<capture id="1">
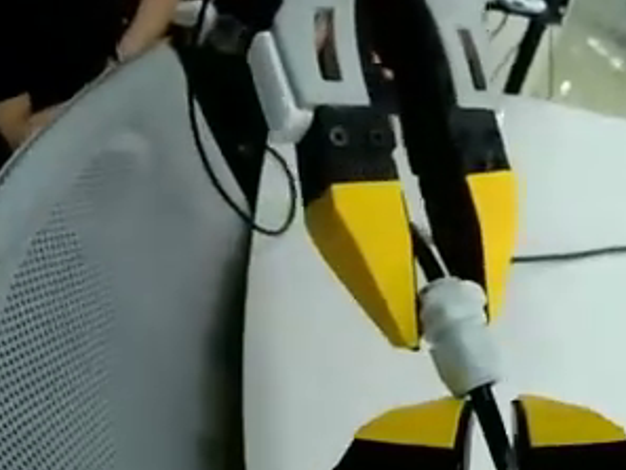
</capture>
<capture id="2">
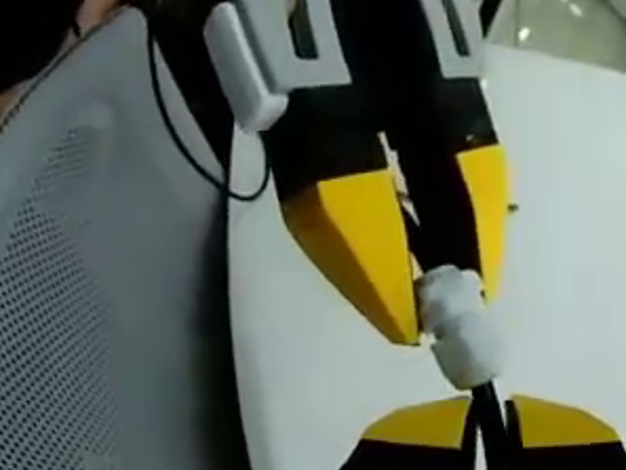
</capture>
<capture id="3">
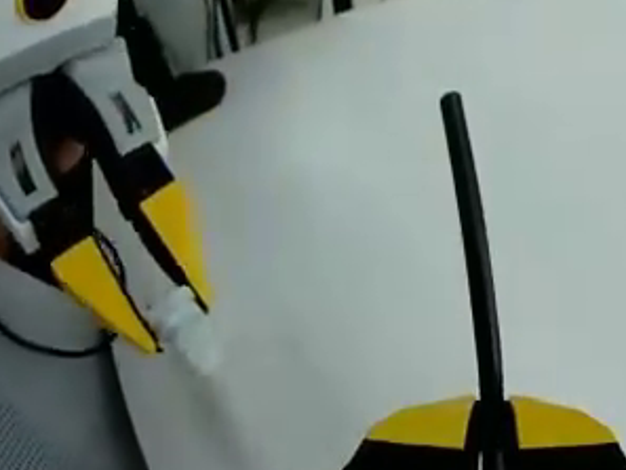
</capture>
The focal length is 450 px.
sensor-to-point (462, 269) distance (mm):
284
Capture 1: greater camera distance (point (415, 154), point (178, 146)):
point (178, 146)
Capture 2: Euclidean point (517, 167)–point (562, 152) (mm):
82
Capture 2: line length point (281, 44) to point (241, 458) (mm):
247
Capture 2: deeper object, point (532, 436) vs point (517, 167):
point (517, 167)
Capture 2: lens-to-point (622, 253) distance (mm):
367
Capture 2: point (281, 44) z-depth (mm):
100
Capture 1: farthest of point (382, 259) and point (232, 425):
point (232, 425)
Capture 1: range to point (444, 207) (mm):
141
